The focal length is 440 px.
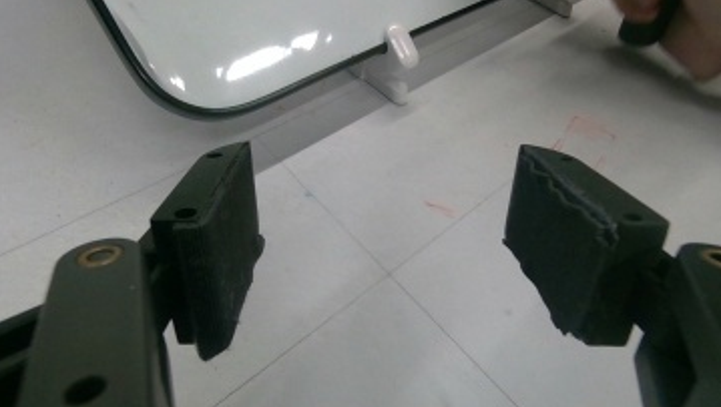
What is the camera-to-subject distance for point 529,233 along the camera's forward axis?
0.10 meters

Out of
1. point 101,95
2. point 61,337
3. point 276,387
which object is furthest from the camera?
point 101,95

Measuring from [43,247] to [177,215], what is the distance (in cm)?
11.7

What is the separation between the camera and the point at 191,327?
0.08m

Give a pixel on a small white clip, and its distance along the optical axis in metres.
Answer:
(400, 45), 0.211 metres

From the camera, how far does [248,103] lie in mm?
176

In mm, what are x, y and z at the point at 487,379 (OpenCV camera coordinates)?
(44, 62, 150)

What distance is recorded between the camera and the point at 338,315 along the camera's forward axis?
0.520 ft

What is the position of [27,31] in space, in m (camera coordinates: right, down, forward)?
(-0.181, -0.094, 0.236)

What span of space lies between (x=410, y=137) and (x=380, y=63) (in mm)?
41

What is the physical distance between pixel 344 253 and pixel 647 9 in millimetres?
225

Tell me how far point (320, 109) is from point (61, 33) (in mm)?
151

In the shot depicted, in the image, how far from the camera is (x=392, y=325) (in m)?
0.16

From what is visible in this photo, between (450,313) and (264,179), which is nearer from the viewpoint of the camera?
(450,313)

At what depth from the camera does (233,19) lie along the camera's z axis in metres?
0.17

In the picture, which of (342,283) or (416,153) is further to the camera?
(416,153)

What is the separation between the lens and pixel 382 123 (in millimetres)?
226

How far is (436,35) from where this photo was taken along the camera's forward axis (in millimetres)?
284
